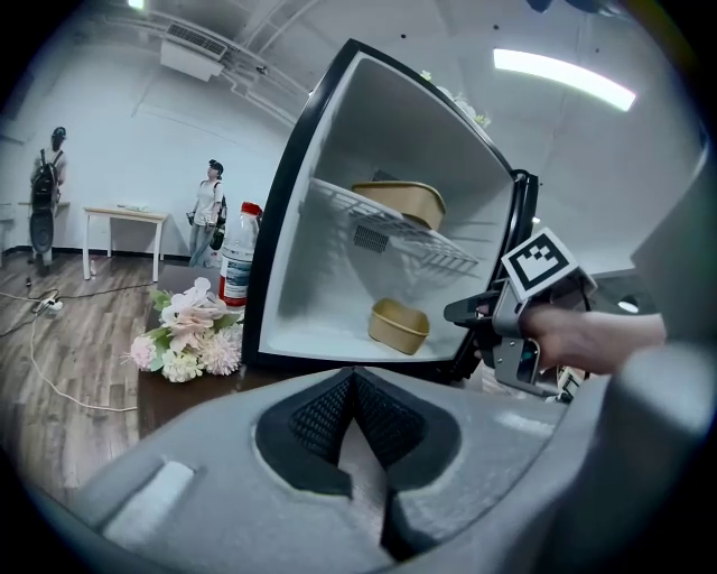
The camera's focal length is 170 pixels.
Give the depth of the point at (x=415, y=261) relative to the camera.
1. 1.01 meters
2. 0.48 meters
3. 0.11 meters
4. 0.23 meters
2.
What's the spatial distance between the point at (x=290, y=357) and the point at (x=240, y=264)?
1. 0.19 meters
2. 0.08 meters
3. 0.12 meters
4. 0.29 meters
1.
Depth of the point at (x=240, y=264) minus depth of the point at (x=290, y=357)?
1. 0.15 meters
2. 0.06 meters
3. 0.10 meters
2.
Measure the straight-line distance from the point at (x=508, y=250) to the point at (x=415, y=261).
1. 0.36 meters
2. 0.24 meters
2.
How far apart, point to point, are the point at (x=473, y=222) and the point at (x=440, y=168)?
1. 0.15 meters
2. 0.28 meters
1.
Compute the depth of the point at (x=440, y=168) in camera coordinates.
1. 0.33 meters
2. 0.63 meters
1.
